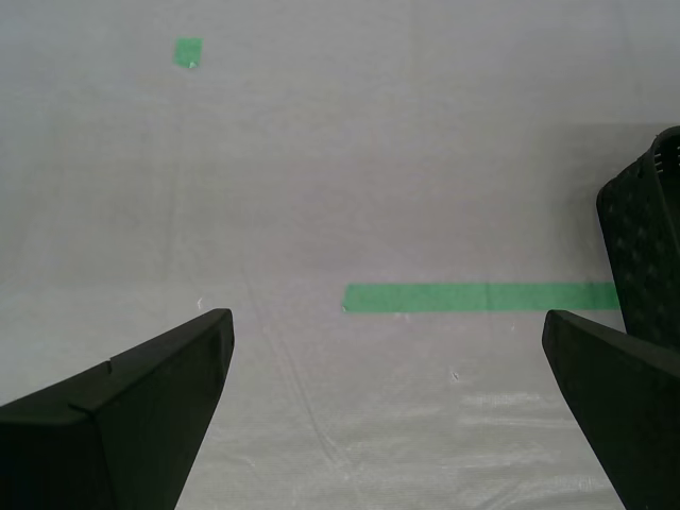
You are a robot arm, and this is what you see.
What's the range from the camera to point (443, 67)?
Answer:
About 31.5 cm.
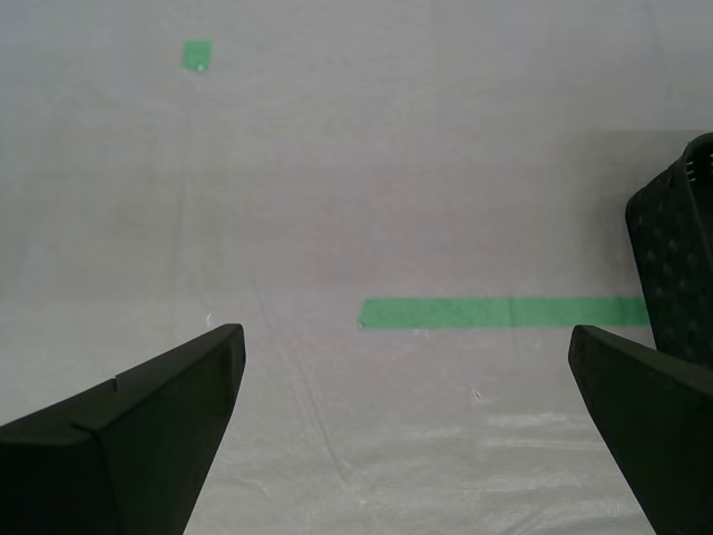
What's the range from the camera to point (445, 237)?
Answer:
About 28.0 cm.
